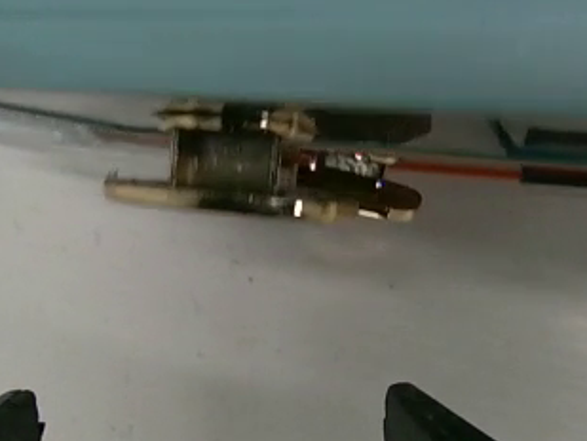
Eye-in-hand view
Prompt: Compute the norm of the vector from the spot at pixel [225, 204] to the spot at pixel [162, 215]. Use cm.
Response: 14.4 centimetres.

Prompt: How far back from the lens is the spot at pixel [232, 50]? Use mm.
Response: 82 millimetres.

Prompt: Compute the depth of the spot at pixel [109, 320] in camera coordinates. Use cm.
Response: 25.6 centimetres.

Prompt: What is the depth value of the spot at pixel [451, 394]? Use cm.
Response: 21.9 centimetres.

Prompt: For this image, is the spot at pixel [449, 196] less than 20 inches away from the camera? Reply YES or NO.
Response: YES.

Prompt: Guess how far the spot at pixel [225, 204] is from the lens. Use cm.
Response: 10.9 centimetres.

